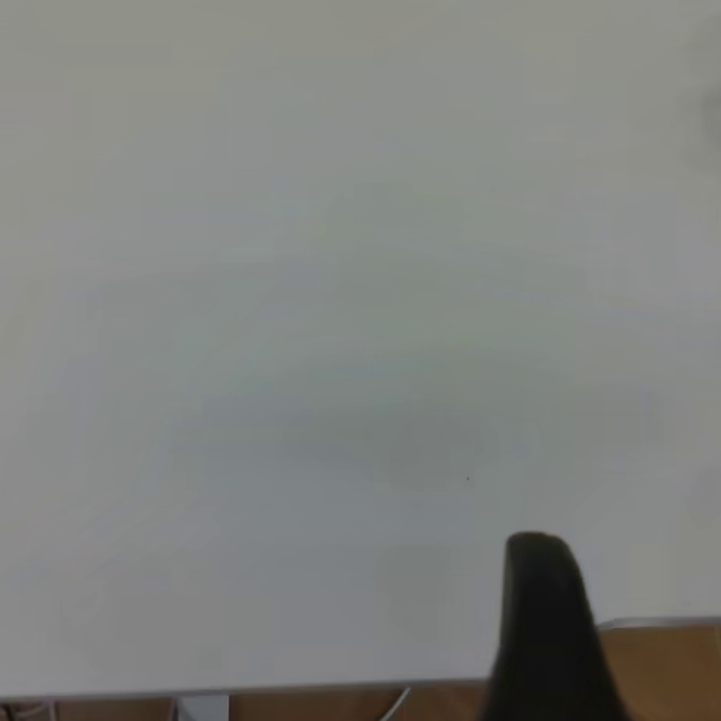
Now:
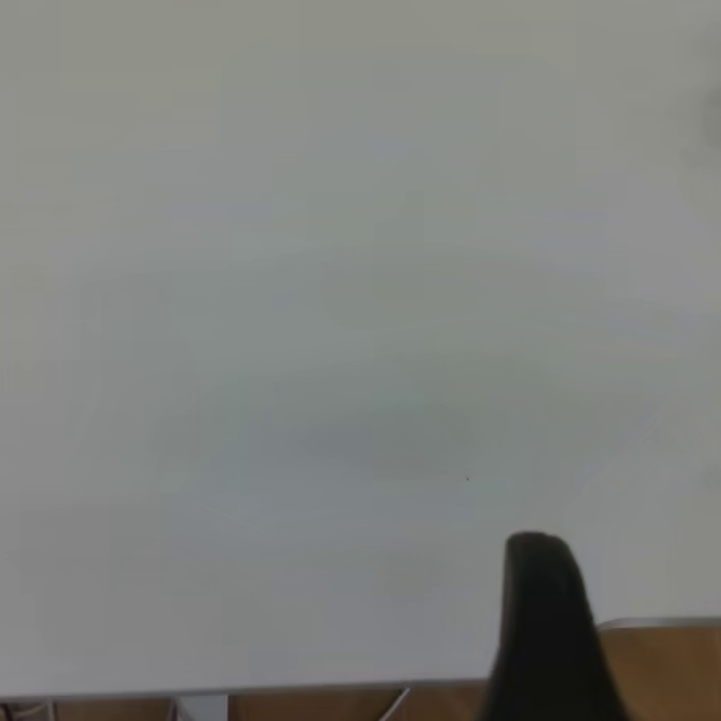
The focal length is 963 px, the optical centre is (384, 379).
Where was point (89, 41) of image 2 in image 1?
[90, 43]
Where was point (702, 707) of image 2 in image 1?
[703, 707]
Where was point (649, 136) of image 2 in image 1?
[649, 137]
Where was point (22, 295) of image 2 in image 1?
[24, 296]
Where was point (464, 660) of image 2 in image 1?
[464, 660]
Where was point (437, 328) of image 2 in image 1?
[438, 329]
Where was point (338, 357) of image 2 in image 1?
[339, 357]
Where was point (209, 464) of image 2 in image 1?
[210, 465]
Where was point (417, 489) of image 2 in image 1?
[418, 490]
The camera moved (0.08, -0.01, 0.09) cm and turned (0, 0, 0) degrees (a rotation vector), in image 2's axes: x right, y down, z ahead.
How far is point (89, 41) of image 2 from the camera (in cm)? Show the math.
Same point in image 1: (90, 43)
Lens distortion: small
Corrected for the turn = (90, 43) rotated by (0, 0, 0) degrees = (90, 43)
Disparity in y = 43 - 41 = 2 px, too small to triangulate
Depth: about 61.1 cm
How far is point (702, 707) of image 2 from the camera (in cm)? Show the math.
Same point in image 1: (703, 707)
Lens distortion: small
Corrected for the turn = (703, 707) rotated by (0, 0, 0) degrees = (703, 707)
Disparity in x = 703 - 702 = 1 px, too small to triangulate
Depth: about 120.7 cm
